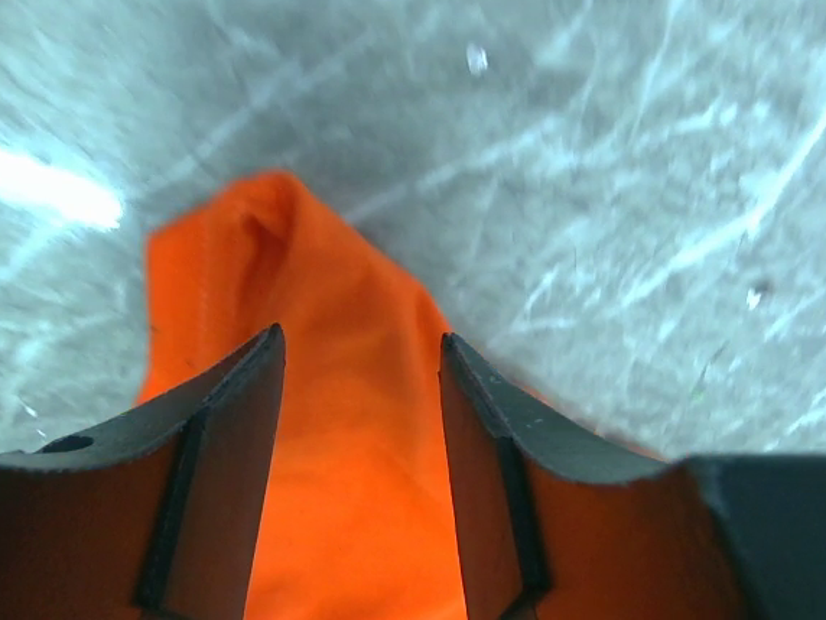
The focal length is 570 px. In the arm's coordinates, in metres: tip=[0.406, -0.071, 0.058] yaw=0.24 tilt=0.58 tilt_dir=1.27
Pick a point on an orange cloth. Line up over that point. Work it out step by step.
Orange cloth: pixel (358, 539)
Spot straight below the gripper: (331, 291)
Offset right in the picture ~ 0.010 m
Offset up in the picture ~ -0.117 m
Picture right, in the arm's axes = (cos(yaw), sin(yaw)) = (cos(0.24), sin(0.24)) = (0.971, 0.238)
Picture up, in the arm's axes = (-sin(yaw), cos(yaw)) = (-0.238, 0.971)
Move = offset right * picture right + offset up * picture up = 0.010 * (0.971, 0.238) + (-0.117) * (-0.238, 0.971) = (0.038, -0.111) m
Target = tip + move = (0.406, -0.071) + (0.038, -0.111) = (0.444, -0.182) m
Length of the move = sqrt(0.038**2 + (-0.111)**2) = 0.117 m
Lined up already (within 0.02 m)? 0.117 >= 0.02, so no
